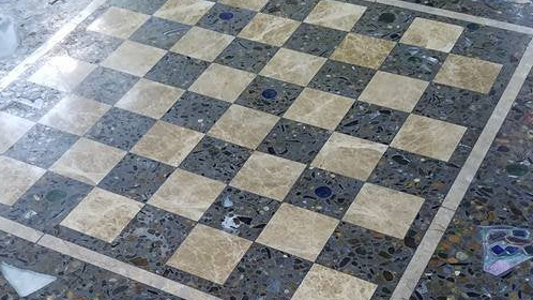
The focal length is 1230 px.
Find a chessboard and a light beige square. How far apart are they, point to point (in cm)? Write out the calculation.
Chessboard: at (242, 146), depth ≈ 102.0 cm
Light beige square: at (332, 298), depth ≈ 89.1 cm
Gap in the image plane ≈ 13.8 cm
Depth gap = 102.0 - 89.1 = 12.9 cm
Distance = sqrt(gap in the image plane^2 + depth gap^2) = sqrt(13.8^2 + 12.9^2) = 18.9 cm
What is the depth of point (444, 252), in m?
0.918
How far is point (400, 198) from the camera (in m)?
0.960
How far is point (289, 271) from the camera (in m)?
0.910
